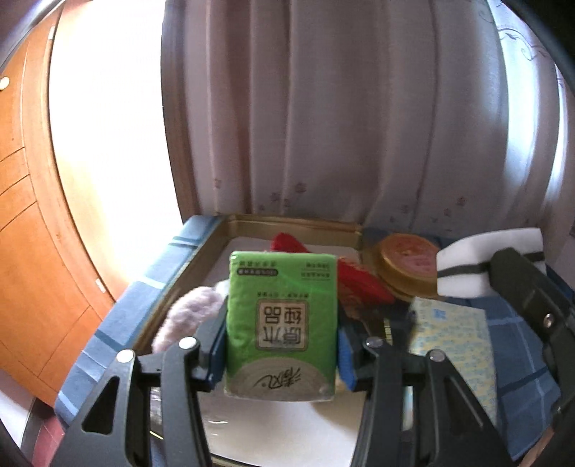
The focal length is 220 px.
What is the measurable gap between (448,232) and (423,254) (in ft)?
0.646

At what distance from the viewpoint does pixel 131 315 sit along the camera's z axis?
0.694 ft

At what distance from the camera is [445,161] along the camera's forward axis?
0.272 m

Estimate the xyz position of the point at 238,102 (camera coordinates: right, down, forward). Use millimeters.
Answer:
(-66, -210, 276)

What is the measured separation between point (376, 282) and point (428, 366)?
11.5 cm

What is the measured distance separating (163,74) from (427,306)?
551 mm

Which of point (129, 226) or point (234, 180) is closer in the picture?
point (234, 180)

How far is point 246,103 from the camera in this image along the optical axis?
0.276 m

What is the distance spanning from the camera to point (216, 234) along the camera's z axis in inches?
11.07

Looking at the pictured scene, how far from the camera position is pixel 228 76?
0.244 m

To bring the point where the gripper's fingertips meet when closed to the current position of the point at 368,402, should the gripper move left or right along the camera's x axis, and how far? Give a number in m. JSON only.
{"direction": "right", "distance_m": 0.028}

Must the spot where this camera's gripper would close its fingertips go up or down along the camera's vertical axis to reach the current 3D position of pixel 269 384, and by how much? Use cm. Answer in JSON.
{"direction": "down", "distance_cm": 2.4}

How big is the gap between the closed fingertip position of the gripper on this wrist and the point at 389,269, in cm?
14.3

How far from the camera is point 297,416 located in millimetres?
135

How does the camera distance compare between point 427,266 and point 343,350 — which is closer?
point 343,350

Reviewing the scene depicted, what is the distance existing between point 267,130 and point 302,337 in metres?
0.288

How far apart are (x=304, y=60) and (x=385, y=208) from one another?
0.261 metres

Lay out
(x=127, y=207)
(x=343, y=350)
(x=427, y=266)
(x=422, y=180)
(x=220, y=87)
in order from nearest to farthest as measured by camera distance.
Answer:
(x=343, y=350) < (x=427, y=266) < (x=220, y=87) < (x=422, y=180) < (x=127, y=207)

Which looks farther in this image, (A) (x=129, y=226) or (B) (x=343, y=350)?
(A) (x=129, y=226)

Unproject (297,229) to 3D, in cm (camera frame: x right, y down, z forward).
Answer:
(2.0, -2.0, 31.0)

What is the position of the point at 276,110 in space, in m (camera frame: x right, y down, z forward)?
(-0.009, -0.186, 0.268)

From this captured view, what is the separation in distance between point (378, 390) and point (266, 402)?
12.9 cm

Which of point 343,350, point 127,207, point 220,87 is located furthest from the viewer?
point 127,207

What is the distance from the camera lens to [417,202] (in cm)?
33.1

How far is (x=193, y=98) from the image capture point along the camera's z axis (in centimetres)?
32.0

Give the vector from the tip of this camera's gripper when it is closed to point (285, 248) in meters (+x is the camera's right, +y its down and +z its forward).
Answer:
(0.003, -0.030, 0.064)

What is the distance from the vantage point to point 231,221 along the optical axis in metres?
0.314
